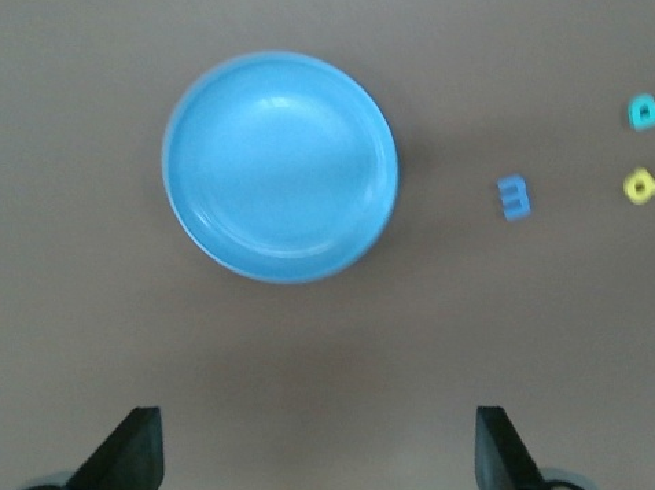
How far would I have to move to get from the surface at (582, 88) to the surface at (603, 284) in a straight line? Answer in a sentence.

The direct distance between the surface at (582, 88) and the surface at (603, 284) works out to 192 mm.

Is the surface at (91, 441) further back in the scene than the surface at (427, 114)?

Yep.

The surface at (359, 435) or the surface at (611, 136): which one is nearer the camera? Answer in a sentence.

Comparing how far the surface at (359, 435) and the surface at (611, 136) are from the camera, the nearer is the surface at (611, 136).

